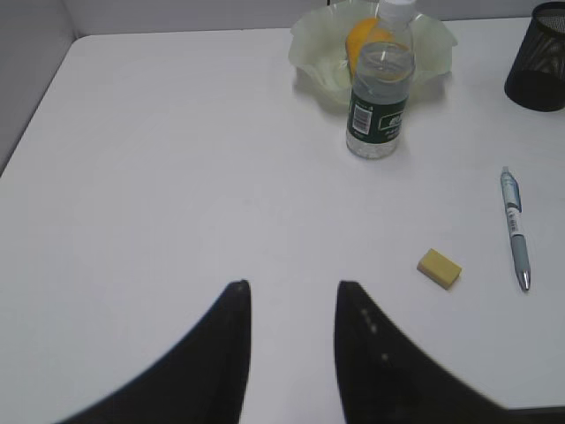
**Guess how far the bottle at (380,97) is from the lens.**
428mm

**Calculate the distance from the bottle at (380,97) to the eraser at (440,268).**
172mm

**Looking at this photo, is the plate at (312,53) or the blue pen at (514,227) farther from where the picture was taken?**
the plate

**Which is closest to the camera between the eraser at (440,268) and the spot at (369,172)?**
the eraser at (440,268)

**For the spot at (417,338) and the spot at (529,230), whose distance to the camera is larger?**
the spot at (529,230)

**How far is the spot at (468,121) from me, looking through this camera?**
527mm

